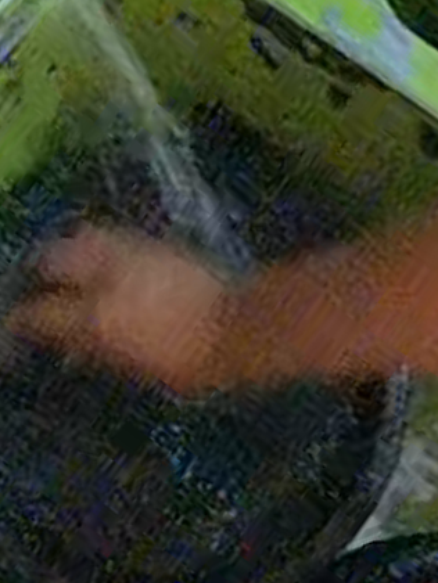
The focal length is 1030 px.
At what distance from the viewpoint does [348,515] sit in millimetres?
592

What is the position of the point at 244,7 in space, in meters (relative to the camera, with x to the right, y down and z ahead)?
(0.013, -0.148, 0.556)

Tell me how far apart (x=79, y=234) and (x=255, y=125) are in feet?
0.374

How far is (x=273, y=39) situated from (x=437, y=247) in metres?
0.145

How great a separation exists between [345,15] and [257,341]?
182 millimetres

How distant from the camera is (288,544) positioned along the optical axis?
58.6 centimetres

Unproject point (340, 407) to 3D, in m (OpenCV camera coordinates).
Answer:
(0.070, 0.068, 0.599)

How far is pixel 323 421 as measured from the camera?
1.962 feet

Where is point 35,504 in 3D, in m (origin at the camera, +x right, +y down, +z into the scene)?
(-0.102, 0.118, 0.557)

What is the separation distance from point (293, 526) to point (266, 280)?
0.469 ft

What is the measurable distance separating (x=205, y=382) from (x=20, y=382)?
0.351ft

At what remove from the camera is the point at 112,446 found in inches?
22.86

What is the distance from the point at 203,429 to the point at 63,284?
0.116m

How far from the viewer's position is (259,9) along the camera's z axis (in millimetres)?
555

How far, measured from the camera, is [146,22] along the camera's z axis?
1.833 ft

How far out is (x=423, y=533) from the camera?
0.589 m

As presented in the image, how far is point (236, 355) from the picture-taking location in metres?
0.596

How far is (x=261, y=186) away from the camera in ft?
1.918
